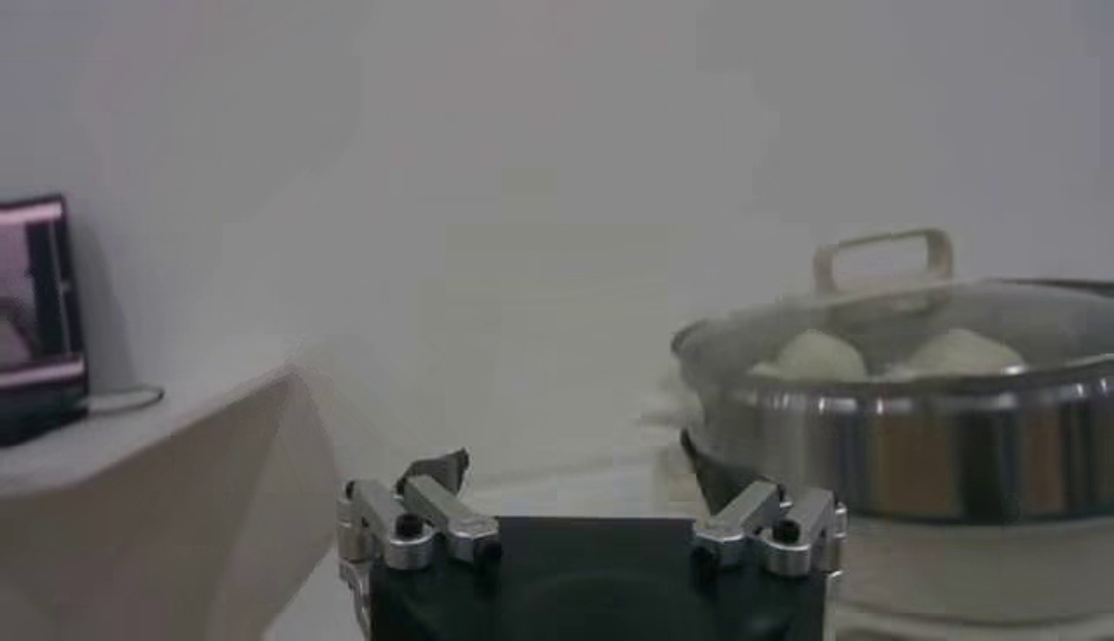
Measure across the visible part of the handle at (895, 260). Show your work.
Real size ≈ 16.6 cm
Endpoints: (815, 272), (953, 253)
Apparent size = √((953 - 815)² + (272 - 253)²) = 139 px
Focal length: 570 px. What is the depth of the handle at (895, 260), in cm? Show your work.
Depth = focal length × real size / apparent size = 570 × 16.6 / 139 = 68.1 cm
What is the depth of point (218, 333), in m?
0.750
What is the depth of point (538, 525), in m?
0.170
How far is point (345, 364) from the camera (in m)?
0.749
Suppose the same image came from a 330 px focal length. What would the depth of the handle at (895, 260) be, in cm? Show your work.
Depth = focal length × real size / apparent size = 330 × 16.6 / 139 = 39.4 cm
